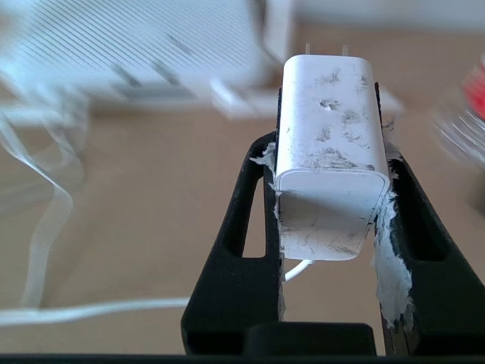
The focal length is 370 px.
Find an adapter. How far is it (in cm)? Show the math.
Location: (327, 124)
Opposite edges: (277, 157), (385, 157)
Apparent size = 385 - 277 = 108 px
Physical size ≈ 2.8 cm
Distance = focal length × physical size / apparent size = 370 × 2.8 / 108 = 9.6 cm
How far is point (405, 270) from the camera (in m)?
0.078
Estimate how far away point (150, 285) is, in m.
0.266
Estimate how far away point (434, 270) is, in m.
0.076
